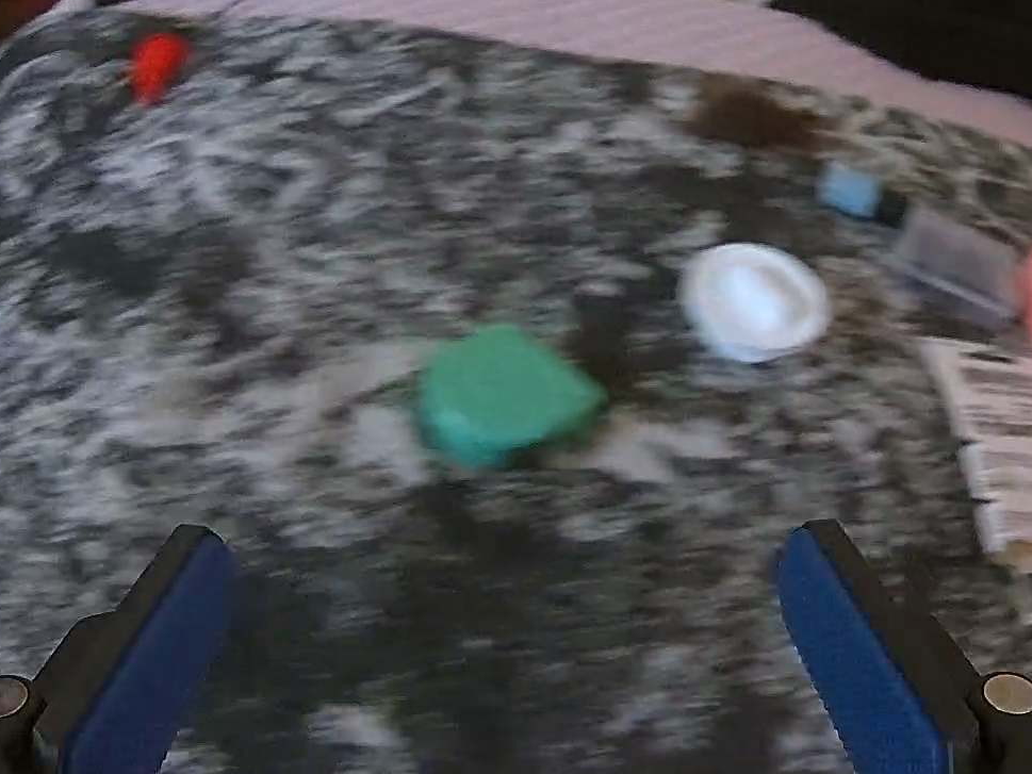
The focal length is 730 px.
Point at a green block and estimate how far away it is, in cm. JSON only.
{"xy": [508, 397], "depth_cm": 27.6}
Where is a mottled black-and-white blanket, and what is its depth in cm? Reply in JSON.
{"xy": [109, 358], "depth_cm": 30.1}
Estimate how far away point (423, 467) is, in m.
0.272
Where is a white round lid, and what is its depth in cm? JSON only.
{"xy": [755, 299], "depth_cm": 31.1}
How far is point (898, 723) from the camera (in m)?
0.070
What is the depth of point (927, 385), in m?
0.308
